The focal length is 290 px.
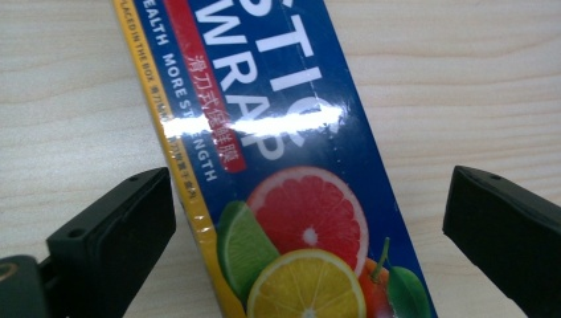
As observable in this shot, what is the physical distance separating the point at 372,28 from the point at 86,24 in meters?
0.123

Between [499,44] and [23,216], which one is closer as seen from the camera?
[23,216]

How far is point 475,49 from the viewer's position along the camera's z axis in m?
0.146

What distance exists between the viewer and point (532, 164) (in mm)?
149

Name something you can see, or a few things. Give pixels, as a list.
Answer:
- plastic wrap box (278, 166)

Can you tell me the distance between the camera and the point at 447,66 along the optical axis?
0.468 feet

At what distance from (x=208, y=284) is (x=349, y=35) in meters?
0.126

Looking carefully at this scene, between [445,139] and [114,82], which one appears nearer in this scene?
[114,82]

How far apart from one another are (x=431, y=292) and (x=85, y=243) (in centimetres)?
14.2

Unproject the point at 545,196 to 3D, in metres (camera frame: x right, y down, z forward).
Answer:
(0.139, 0.020, 0.149)

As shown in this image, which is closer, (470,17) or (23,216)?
(23,216)

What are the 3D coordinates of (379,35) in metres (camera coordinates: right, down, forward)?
(0.047, -0.059, 0.137)

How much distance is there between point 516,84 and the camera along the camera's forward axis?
0.150 metres

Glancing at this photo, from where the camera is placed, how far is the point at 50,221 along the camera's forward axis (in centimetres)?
10.7

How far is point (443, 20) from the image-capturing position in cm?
14.4

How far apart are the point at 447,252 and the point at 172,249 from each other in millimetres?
125

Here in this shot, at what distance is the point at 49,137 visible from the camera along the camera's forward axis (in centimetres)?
10.8

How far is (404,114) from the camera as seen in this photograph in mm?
136
